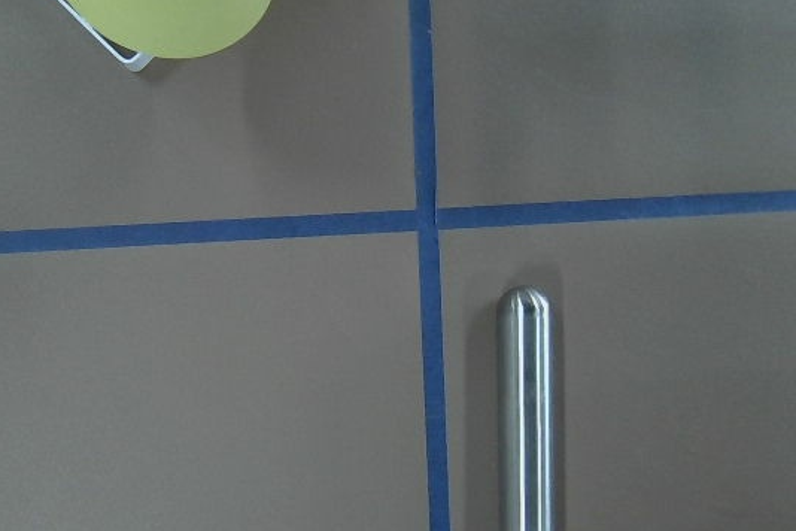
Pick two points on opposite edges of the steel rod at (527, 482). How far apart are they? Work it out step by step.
Physical span ~ 2.4 cm
Edges: (503, 482), (554, 482)
Apparent span = 554 - 503 = 51 px
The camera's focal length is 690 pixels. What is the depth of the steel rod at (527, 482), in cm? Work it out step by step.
Depth = focal length * physical span / apparent span = 690 * 2.4 / 51 = 32.5 cm
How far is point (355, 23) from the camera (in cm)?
31.3
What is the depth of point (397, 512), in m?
0.336
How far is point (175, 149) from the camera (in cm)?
31.5
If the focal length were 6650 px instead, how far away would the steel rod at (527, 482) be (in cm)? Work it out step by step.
Depth = focal length * physical span / apparent span = 6650 * 2.4 / 51 = 312.9 cm
